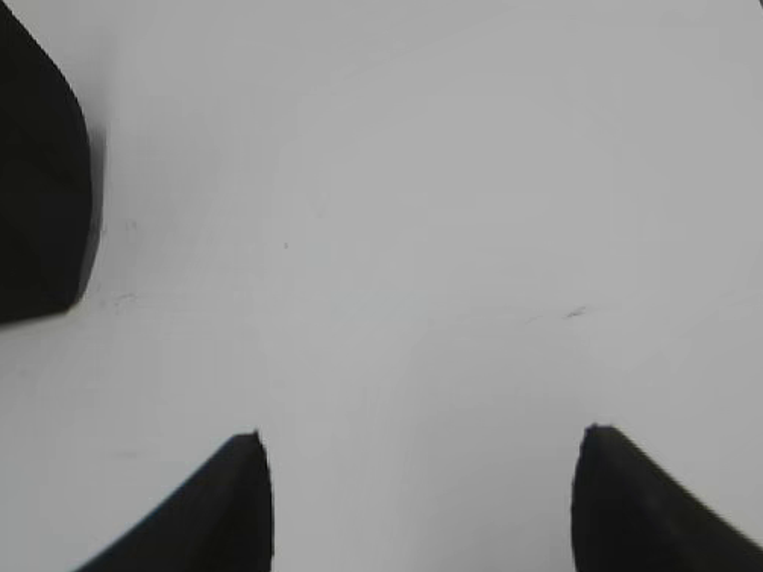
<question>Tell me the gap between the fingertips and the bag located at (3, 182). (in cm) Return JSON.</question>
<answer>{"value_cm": 33.2}</answer>
